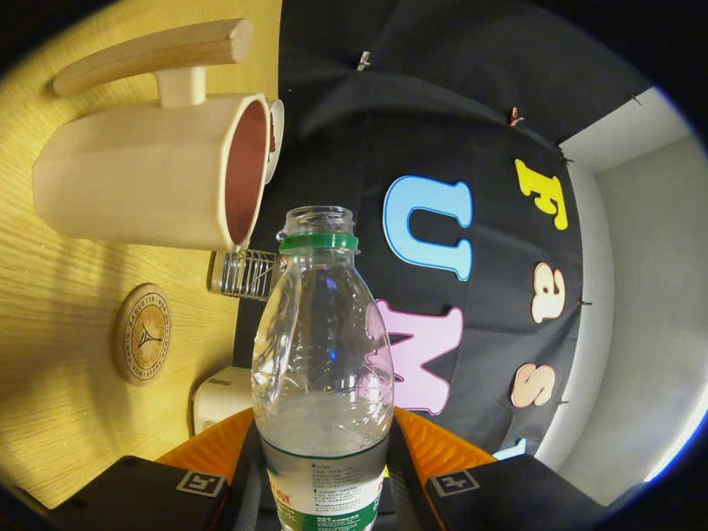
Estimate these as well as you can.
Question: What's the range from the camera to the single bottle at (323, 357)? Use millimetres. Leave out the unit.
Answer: 91

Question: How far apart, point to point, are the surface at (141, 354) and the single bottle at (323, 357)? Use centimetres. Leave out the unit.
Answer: 18.8

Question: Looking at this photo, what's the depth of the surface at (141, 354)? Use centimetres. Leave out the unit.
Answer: 17.4

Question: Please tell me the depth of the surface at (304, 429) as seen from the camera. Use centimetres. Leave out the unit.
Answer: 8.2

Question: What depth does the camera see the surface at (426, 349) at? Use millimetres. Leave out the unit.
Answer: 722

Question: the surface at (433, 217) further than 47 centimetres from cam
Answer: yes

